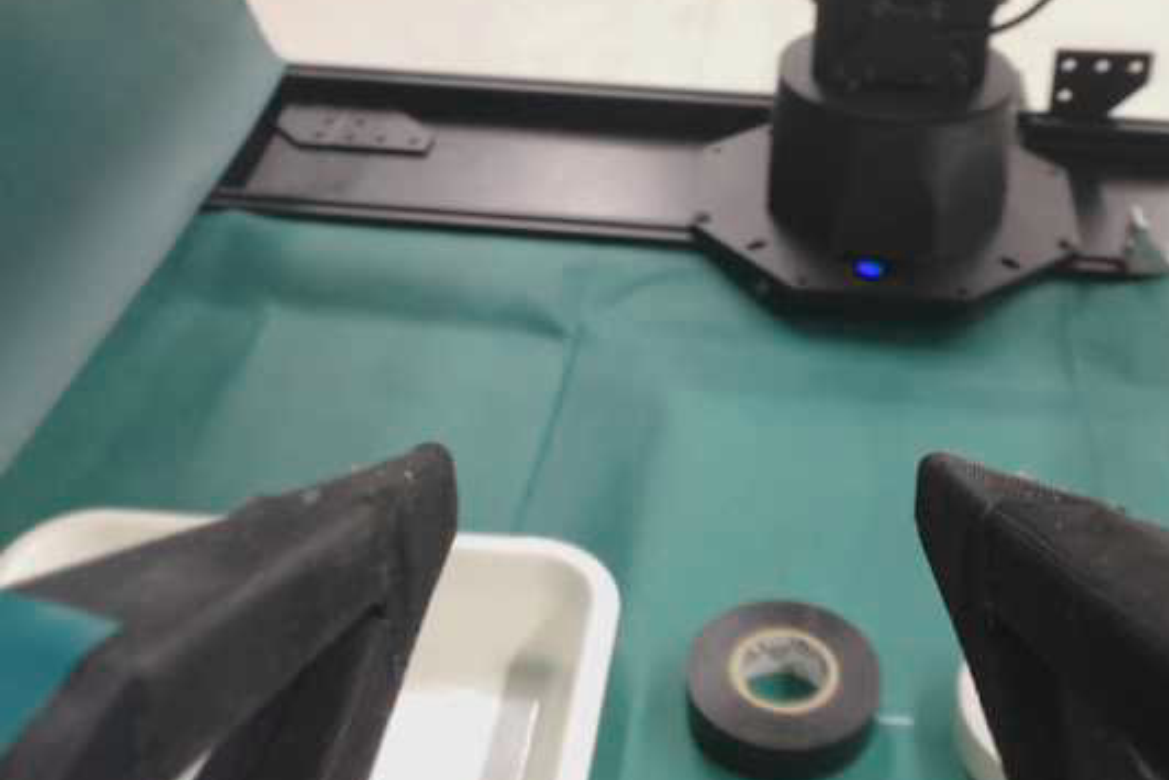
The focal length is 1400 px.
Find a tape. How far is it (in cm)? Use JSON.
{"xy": [763, 734], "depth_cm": 45.7}
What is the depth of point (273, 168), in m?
0.841
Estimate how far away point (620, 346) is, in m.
0.683
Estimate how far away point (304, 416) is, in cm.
64.1
